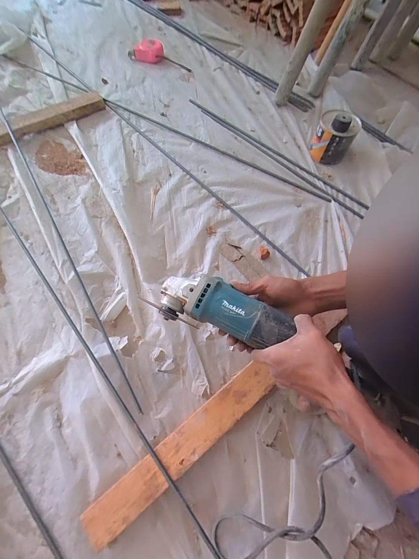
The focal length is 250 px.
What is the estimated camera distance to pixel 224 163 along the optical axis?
68.7 cm

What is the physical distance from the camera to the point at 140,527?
0.370 m

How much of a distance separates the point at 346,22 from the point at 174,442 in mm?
1092

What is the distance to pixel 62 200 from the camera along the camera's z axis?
2.068ft

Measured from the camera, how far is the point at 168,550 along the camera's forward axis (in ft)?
1.198

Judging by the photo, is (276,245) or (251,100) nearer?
(276,245)

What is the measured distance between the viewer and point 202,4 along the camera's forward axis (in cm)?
108.2

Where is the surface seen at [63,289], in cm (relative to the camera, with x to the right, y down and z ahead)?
(-30.5, 2.2, 52.5)

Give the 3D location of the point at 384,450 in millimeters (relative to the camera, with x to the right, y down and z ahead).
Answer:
(157, 153, 225)

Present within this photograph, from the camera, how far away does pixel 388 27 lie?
0.818 meters

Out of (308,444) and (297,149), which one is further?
(297,149)

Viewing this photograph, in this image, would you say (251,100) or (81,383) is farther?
(251,100)

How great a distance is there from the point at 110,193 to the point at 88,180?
0.118 m

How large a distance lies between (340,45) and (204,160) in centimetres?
53.9

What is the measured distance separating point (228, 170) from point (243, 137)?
0.143 m

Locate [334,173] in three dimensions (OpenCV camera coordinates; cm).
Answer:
(33.6, -28.4, 67.3)

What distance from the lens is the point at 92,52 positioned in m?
0.921

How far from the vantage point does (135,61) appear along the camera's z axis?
889 millimetres

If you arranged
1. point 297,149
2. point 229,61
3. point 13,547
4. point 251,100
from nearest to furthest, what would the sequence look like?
point 13,547 < point 297,149 < point 251,100 < point 229,61

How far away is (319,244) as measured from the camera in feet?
1.908

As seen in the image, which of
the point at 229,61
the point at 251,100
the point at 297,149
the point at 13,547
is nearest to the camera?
the point at 13,547

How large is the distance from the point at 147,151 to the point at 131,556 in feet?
2.731

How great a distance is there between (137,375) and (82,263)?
272mm
